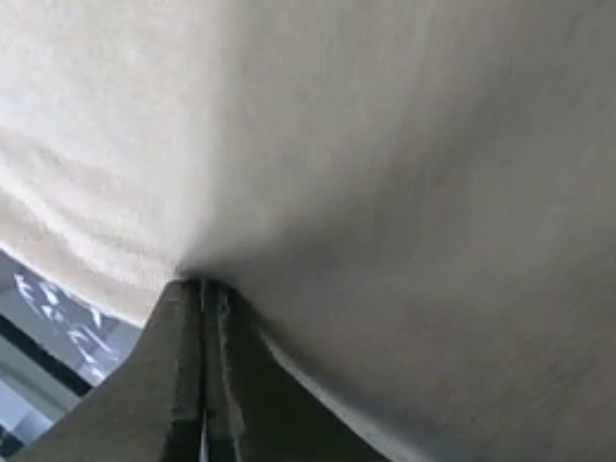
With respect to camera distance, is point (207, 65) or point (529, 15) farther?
point (207, 65)

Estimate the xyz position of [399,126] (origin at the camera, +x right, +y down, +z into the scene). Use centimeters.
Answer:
(0.9, -1.0, 9.1)

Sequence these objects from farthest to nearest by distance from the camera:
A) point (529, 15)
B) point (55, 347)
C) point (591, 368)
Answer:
point (55, 347)
point (591, 368)
point (529, 15)

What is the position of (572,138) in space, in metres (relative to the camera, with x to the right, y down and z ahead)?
(0.022, -0.008, 0.079)

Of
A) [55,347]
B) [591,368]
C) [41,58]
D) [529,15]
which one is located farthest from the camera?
[55,347]

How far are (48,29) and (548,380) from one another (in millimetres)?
72

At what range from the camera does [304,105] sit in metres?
0.098

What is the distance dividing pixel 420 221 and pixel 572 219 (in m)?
0.018

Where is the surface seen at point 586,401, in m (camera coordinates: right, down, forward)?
(0.029, 0.018, 0.101)

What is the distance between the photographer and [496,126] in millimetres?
84

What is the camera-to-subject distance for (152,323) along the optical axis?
4.72 inches

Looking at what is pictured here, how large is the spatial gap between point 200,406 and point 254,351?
0.57 inches

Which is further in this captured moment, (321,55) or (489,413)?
(489,413)

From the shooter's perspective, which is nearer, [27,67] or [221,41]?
[221,41]

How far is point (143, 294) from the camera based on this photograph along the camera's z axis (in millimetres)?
156

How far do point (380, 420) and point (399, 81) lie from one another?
2.34 inches

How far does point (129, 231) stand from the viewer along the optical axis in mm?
142

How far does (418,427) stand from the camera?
12.6cm

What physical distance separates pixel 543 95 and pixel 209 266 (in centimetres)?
6.8

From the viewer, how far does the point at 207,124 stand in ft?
0.361

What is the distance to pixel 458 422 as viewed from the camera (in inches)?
4.70

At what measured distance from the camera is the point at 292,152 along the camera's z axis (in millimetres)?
104
